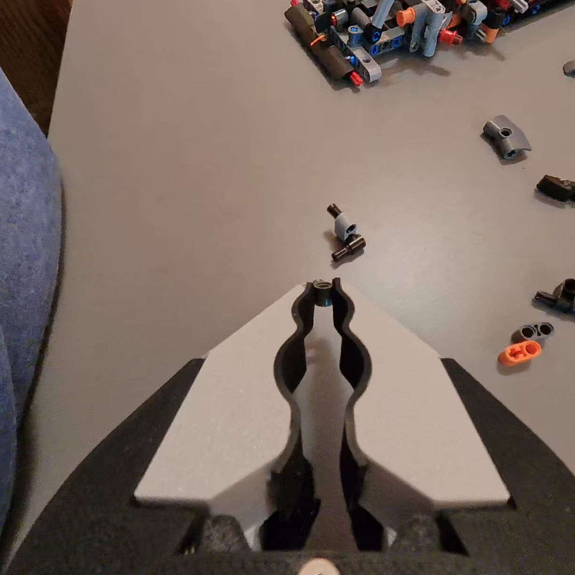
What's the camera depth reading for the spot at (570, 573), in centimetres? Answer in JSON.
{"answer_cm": 4.7}

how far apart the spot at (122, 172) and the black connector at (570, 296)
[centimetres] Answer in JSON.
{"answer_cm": 23.6}

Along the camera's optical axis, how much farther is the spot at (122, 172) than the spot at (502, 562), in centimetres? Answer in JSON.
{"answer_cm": 17.7}

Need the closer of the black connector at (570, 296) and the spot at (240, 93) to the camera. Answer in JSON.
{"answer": "black connector at (570, 296)"}

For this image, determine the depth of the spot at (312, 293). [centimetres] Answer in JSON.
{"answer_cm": 12.6}

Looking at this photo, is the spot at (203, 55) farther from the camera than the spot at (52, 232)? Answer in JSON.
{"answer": true}

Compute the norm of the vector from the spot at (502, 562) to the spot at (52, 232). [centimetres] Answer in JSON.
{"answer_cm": 21.4}

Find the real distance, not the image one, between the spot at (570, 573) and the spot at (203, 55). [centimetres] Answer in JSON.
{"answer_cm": 30.0}

